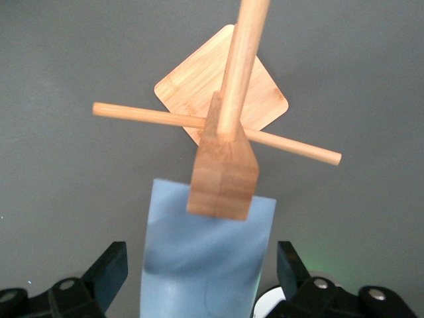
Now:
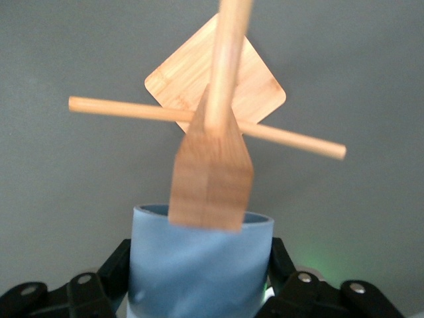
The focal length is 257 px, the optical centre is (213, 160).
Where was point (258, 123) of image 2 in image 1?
[261, 130]
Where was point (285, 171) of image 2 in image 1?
[286, 177]
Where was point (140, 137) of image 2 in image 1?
[148, 140]
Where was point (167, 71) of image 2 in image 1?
[176, 78]
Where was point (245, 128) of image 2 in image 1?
[250, 135]
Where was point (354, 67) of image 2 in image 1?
[353, 80]
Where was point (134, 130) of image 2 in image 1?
[142, 133]
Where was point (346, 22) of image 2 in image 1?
[346, 37]
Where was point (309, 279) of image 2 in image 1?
on the gripper
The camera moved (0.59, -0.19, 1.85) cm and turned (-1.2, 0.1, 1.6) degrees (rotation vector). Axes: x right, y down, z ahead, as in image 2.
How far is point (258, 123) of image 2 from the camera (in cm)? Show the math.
Match in image 1: (261, 130)
Lens distortion: small
With the camera's turn undone = (261, 130) rotated by (1.2, -0.1, -1.6) degrees = (260, 123)
Disparity in x = 260 - 258 = 2 px, too small to triangulate
Depth by eye ≈ 41.9 cm
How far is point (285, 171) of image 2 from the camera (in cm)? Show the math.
Match in image 1: (286, 177)
Lens distortion: small
With the camera's turn undone = (286, 177) rotated by (1.2, -0.1, -1.6) degrees = (286, 170)
Disparity in x = 286 - 285 = 1 px, too small to triangulate
Depth by eye ≈ 45.1 cm
